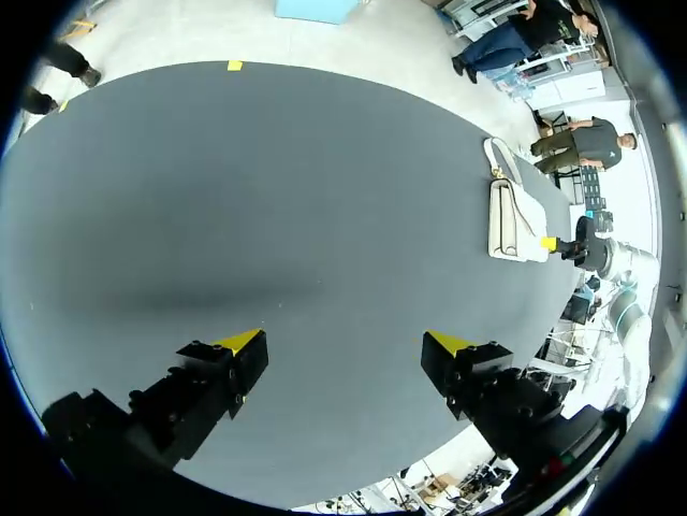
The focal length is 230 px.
Between the bag near (x=513, y=221) and the point at (x=301, y=233), the nearer to the camera turns out to be the point at (x=301, y=233).
The photo places the point at (x=498, y=157) at a depth of 36.5 cm.
Checking the point at (x=282, y=134) against the point at (x=340, y=324), the one with less depth is the point at (x=282, y=134).
